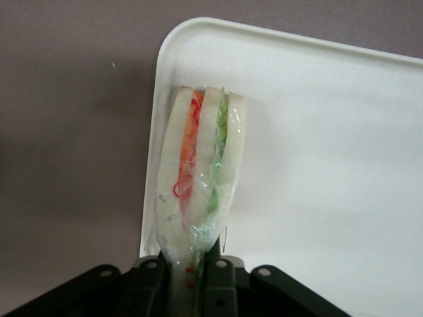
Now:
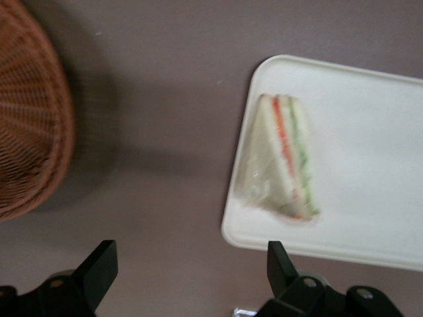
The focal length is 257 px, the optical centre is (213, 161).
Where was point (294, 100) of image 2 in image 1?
[232, 97]
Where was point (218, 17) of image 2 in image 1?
out of view
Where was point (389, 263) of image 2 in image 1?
out of view
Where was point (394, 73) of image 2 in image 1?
[394, 55]
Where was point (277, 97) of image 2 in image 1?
[202, 91]
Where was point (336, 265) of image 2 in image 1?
out of view
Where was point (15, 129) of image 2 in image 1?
out of view
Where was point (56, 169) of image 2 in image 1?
out of view
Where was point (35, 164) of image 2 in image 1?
out of view
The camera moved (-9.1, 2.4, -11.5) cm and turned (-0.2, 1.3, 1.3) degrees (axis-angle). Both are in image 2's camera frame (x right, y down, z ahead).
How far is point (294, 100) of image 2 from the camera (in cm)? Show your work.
Same point in image 1: (232, 97)
Lens distortion: small
Without the rotation = (232, 97) rotated by (0.2, -1.3, -1.3) degrees = (225, 96)
Parallax in x = 225 − 294 = -69 px
Pixels from centre = 225 − 213 = 12 px
Depth = (focal length × move right − pixels from centre × move ahead) ÷ parallax = (257 × (-9.1) − 12 × (-11.5)) ÷ (-69) = (-2338.7 − (-138)) ÷ (-69) = -2200.7 ÷ (-69) = 31.9 cm
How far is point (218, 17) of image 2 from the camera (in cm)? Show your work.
Same point in image 1: out of view, so can't triangulate
Estimated depth ≈ 28.6 cm
